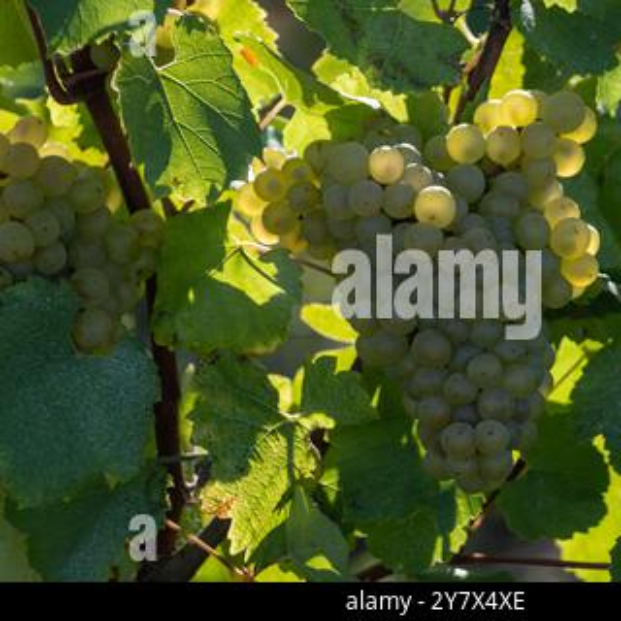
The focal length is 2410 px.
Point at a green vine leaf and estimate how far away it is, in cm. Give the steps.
Location: (189, 115)
Opposite edges: (175, 22), (204, 200)
Apparent span = √((204 - 175)² + (200 - 22)²) = 180 px
True span ≈ 7.6 cm
Depth = focal length × true span / apparent span = 2410 × 7.6 / 180 = 101.8 cm
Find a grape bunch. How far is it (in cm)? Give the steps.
Location: (447, 216)
Opposite edges: (412, 127), (501, 480)
Apparent span = √((501 - 412)² + (480 - 127)²) = 364 px
True span ≈ 15.3 cm
Depth = focal length × true span / apparent span = 2410 × 15.3 / 364 = 101.3 cm
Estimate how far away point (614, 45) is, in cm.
103.2
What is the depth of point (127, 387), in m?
1.007
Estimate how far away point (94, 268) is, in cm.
103.8
